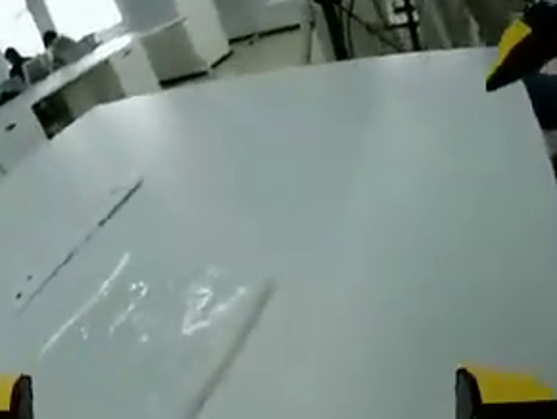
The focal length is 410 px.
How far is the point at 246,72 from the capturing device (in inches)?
150.91

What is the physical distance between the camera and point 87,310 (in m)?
0.40

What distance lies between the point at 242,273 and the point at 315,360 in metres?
0.13

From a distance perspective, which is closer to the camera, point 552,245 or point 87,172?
point 552,245

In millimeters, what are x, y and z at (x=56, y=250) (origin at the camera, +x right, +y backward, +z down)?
(-317, -523, 63)

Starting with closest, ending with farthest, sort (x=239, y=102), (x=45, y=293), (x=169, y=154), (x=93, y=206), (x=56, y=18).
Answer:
(x=45, y=293)
(x=93, y=206)
(x=169, y=154)
(x=239, y=102)
(x=56, y=18)

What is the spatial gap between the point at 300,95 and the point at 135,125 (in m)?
0.40

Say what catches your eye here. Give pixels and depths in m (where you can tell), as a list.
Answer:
- thin strip (75, 239): 0.535 m
- white table (379, 227): 0.387 m
- clear resealable bag (156, 320)

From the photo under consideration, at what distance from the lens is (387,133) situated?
526 millimetres

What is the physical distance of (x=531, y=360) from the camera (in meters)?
0.23

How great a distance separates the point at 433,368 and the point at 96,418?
26.5cm

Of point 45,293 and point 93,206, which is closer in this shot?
point 45,293

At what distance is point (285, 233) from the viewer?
1.384 feet

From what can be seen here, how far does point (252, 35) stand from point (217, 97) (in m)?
4.42

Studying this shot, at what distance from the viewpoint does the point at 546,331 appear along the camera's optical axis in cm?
24.0

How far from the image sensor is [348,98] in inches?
25.83

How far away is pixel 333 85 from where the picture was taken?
72.5 centimetres

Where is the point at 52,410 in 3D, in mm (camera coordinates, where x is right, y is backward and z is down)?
(-198, -294, 186)
